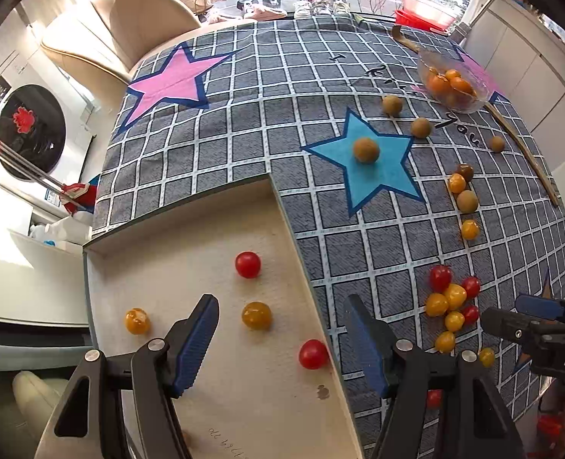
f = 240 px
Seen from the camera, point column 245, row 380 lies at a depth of 16.8cm.
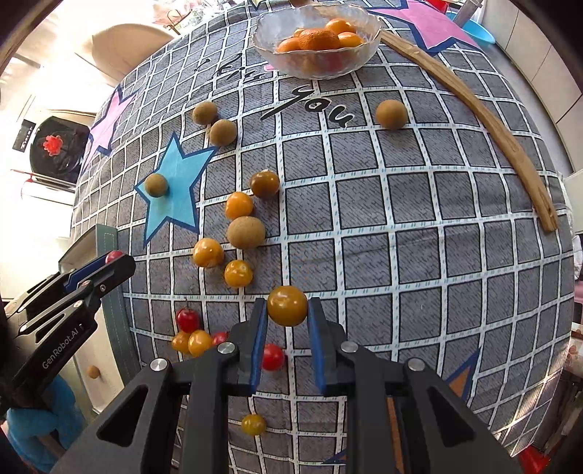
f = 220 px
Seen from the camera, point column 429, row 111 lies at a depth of 14.0cm.
